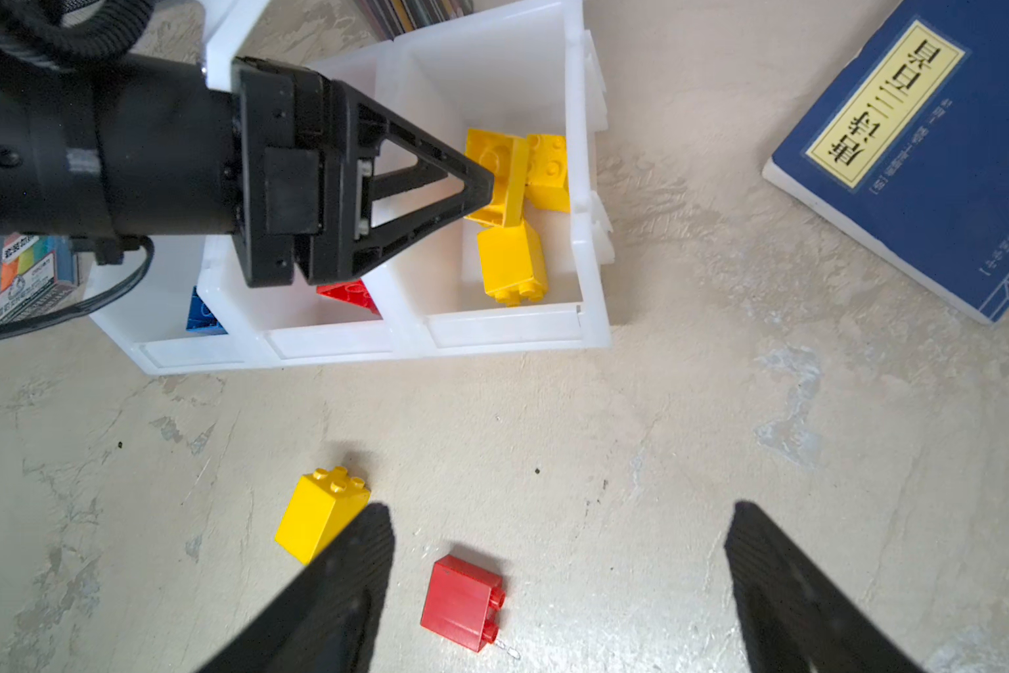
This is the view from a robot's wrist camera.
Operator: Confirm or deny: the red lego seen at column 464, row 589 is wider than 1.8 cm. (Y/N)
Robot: Y.
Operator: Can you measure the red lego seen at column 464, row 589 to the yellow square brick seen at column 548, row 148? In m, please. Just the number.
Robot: 0.244
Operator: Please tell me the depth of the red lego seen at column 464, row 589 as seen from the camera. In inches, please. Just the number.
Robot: 9.8
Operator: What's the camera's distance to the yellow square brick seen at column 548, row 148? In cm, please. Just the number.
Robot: 27.1
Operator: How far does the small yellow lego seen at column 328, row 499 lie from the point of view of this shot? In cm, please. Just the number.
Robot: 27.0
